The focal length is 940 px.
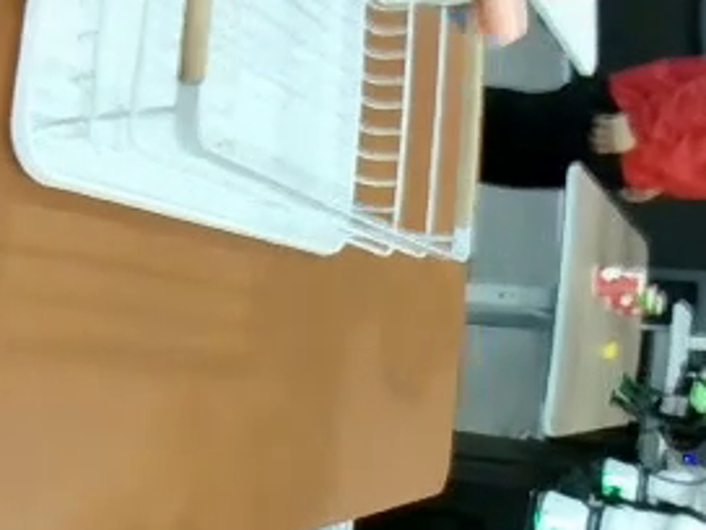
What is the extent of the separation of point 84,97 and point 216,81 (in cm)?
14.9

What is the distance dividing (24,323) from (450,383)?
748 mm

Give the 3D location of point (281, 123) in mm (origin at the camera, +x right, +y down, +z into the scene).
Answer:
(-58, -118, 780)

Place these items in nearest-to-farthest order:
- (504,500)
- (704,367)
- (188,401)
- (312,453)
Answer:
1. (188,401)
2. (312,453)
3. (704,367)
4. (504,500)

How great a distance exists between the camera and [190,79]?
1.466ft

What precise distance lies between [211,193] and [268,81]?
125 mm

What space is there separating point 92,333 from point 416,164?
0.56m

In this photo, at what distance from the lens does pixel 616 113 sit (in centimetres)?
232.1

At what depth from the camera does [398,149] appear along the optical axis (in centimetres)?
100.3

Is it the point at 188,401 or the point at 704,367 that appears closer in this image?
the point at 188,401

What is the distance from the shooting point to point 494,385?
383.1 centimetres

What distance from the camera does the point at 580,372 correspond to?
2189 millimetres

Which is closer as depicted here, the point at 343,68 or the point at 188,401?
the point at 188,401

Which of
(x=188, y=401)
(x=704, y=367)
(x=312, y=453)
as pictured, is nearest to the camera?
(x=188, y=401)

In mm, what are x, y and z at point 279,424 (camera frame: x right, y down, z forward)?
(-63, 138, 804)

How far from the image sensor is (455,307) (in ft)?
3.92

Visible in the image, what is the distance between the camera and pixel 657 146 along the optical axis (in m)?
2.38

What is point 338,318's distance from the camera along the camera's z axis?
89.8 centimetres

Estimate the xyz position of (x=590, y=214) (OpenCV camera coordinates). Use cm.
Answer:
(58.0, -12.7, 224.9)

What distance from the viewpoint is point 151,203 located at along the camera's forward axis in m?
0.62

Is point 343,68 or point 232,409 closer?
point 232,409

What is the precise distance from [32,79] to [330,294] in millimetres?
425

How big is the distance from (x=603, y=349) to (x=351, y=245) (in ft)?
5.47
